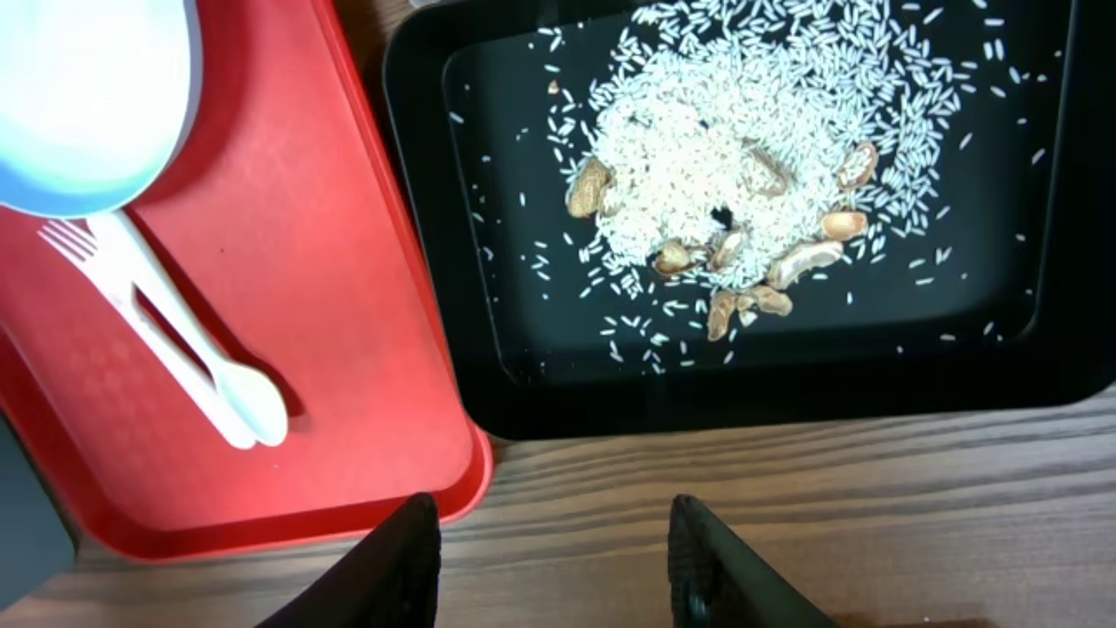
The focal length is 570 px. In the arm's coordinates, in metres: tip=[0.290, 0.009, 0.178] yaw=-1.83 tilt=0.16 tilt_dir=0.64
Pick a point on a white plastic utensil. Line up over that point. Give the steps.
White plastic utensil: pixel (246, 389)
Spot straight below the gripper: (603, 262)
Gap right in the image ~ -0.197 m
Gap up in the image ~ -0.079 m
Image right, in the arm's axes = (cos(yaw), sin(yaw)) = (cos(-1.83), sin(-1.83)) = (-0.256, -0.967)
Image up, in the arm's axes = (-sin(yaw), cos(yaw)) = (0.967, -0.256)
Move = gap right * image right + gap up * image up = -0.197 * (-0.256, -0.967) + (-0.079) * (0.967, -0.256) = (-0.026, 0.211) m
New position = tip + move = (0.290, 0.009) + (-0.026, 0.211) = (0.264, 0.220) m
Distance to move = sqrt((-0.026)**2 + 0.211**2) = 0.213 m
Already lined up (within 0.02 m)? 0.213 >= 0.02, so no
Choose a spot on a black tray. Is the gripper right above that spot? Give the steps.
Black tray: pixel (820, 367)
Spot straight below the gripper: (603, 262)
Gap right in the image ~ 0.104 m
Gap up in the image ~ -0.047 m
Image right, in the arm's axes = (cos(yaw), sin(yaw)) = (cos(-1.83), sin(-1.83)) = (-0.256, -0.967)
Image up, in the arm's axes = (-sin(yaw), cos(yaw)) = (0.967, -0.256)
Move = gap right * image right + gap up * image up = 0.104 * (-0.256, -0.967) + (-0.047) * (0.967, -0.256) = (-0.072, -0.089) m
New position = tip + move = (0.290, 0.009) + (-0.072, -0.089) = (0.218, -0.080) m
Distance to move = sqrt((-0.072)**2 + (-0.089)**2) = 0.114 m
Lined up (within 0.02 m)? 0.114 >= 0.02, so no
